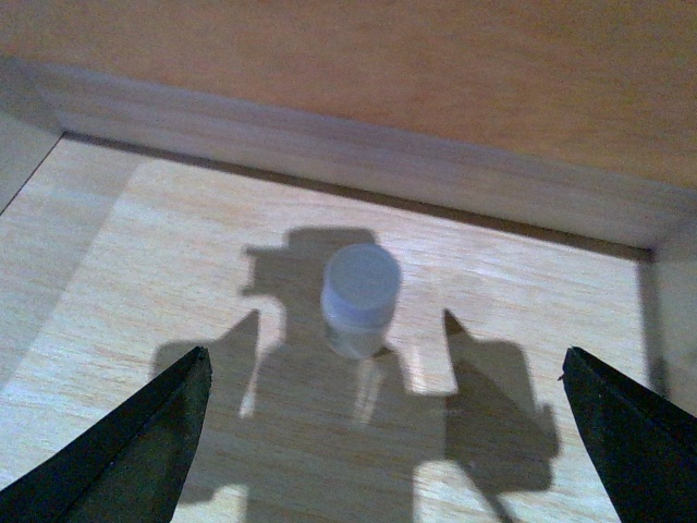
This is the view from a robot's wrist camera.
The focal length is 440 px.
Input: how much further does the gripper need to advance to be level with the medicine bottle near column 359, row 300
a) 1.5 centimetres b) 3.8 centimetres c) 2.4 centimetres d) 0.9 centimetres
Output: b)
